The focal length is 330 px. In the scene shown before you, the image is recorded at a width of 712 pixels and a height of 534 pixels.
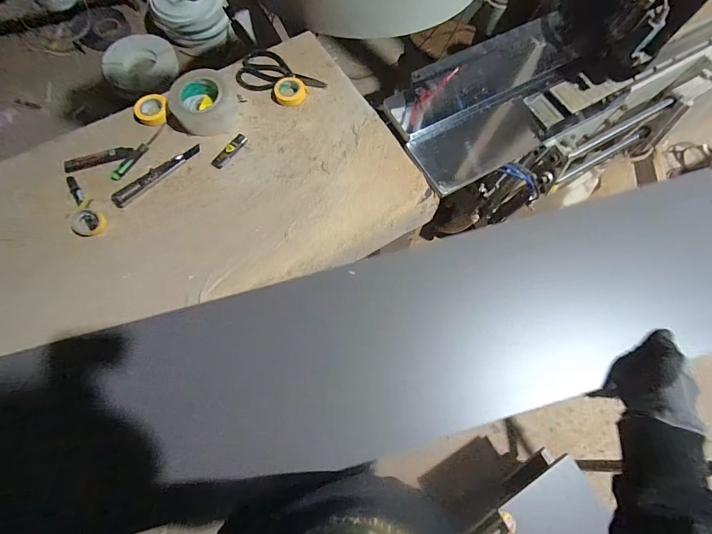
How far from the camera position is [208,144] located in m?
0.647

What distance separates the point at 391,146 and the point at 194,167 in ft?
1.282

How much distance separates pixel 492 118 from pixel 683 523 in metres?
1.121

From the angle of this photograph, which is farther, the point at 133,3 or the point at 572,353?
the point at 133,3

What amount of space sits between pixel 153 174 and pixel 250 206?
0.657 ft

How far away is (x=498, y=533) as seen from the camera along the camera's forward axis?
3.150 ft

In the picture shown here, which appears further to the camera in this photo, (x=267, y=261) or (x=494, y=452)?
(x=494, y=452)

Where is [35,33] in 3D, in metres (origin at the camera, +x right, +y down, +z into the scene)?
(-1.808, -1.320, 1.844)

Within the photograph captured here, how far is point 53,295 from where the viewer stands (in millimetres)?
904

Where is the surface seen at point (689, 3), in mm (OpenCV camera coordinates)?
(577, -457, 565)

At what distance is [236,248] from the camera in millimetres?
588

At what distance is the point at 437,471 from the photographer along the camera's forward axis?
1.330 m

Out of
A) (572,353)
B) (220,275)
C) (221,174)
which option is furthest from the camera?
(572,353)

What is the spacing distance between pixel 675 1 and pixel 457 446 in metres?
1.451

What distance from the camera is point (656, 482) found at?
36.3cm

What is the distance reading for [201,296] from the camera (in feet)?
1.819

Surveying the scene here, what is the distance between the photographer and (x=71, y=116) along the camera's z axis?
2.052 m

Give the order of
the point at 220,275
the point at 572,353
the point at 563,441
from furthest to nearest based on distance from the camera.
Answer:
the point at 563,441
the point at 572,353
the point at 220,275

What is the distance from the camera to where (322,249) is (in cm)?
59.4

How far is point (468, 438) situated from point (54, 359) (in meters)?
1.411

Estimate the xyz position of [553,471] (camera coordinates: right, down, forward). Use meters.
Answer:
(0.588, 0.610, 0.975)

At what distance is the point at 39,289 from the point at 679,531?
51.10 inches

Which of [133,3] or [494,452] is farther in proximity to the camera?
[133,3]
